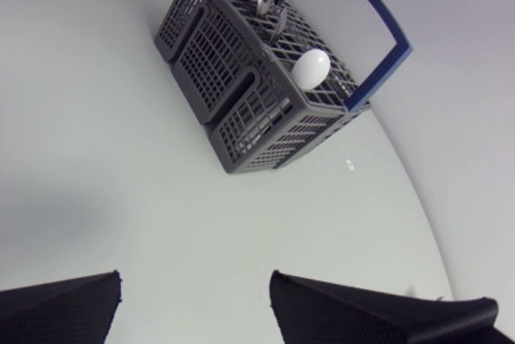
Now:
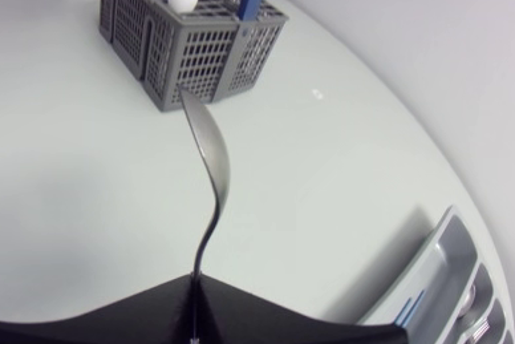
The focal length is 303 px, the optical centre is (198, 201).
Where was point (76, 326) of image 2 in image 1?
on the gripper
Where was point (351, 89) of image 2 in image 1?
[377, 167]
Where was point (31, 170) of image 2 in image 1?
[78, 221]
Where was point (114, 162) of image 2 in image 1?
[178, 229]
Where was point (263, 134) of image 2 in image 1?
[311, 214]
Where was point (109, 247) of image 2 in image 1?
[171, 333]
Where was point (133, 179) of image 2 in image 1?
[197, 255]
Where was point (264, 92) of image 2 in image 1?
[314, 163]
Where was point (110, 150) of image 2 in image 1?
[174, 213]
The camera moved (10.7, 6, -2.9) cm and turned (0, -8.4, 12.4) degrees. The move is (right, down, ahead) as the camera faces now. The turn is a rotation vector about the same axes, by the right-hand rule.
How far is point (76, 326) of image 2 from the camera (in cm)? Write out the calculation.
In image 1: it moves with the camera, so can't triangulate
Depth ≈ 4.7 cm
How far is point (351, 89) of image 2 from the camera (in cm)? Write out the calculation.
In image 1: (377, 167)
Lens distortion: too large to triangulate
Depth ≈ 47.0 cm
